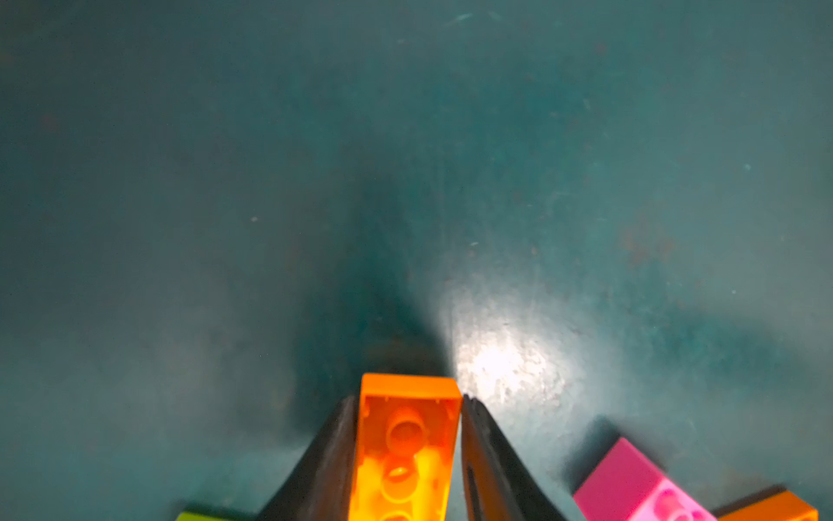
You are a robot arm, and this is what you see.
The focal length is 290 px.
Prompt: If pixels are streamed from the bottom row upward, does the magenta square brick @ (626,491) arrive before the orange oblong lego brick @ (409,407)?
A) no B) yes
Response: B) yes

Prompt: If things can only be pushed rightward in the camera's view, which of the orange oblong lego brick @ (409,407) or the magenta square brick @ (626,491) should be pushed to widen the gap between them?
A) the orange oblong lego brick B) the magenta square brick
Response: B) the magenta square brick

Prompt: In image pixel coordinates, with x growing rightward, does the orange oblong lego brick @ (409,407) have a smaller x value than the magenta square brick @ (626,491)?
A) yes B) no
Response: A) yes

